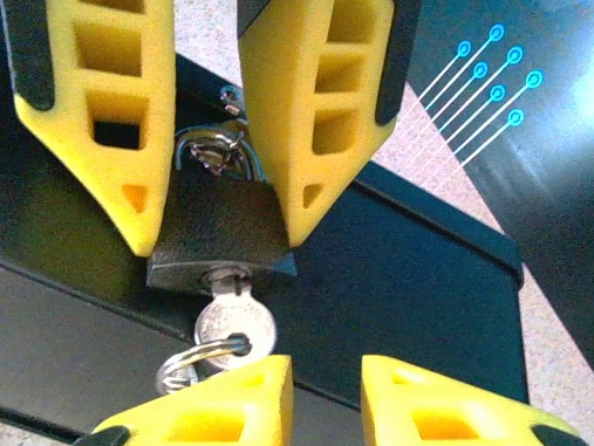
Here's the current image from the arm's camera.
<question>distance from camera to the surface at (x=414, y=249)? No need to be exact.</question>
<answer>0.15 m.</answer>
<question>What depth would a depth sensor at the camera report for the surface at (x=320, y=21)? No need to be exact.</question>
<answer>0.09 m.</answer>
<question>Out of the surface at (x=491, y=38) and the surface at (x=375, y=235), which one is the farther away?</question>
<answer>The surface at (x=491, y=38).</answer>
